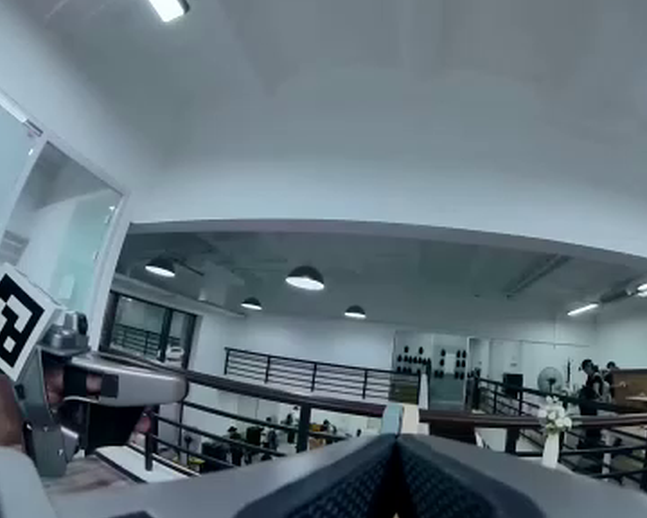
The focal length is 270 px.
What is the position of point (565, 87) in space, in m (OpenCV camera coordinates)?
(1.898, -1.589, 1.566)

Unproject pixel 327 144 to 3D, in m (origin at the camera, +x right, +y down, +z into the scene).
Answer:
(0.009, -0.876, 2.085)

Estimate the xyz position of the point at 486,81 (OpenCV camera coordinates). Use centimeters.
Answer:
(127.1, -158.8, 188.4)

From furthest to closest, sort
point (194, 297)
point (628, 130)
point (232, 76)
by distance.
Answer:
point (194, 297), point (232, 76), point (628, 130)

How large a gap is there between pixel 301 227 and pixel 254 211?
1.205 ft

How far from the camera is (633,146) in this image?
4.444 ft

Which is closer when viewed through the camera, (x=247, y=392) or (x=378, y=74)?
(x=247, y=392)

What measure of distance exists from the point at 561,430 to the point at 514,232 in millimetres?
1192

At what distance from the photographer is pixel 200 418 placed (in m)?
5.926

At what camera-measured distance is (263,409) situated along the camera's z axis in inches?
242.78

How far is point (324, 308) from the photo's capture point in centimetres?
646.4

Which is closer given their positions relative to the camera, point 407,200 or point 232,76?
point 407,200

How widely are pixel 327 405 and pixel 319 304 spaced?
5.047 metres

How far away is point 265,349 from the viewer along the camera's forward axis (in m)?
6.766

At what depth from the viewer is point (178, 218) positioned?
7.507 feet

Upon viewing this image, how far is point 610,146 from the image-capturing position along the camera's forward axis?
1.430m

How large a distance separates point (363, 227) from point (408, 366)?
18.562 ft

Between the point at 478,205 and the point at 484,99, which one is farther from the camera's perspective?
the point at 484,99

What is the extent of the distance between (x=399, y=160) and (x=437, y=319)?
482.3 centimetres

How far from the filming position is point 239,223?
84.22 inches

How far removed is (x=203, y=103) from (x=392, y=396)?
666.4cm

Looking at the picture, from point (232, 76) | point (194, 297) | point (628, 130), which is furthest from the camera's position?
point (194, 297)

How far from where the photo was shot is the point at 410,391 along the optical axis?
598.0 centimetres
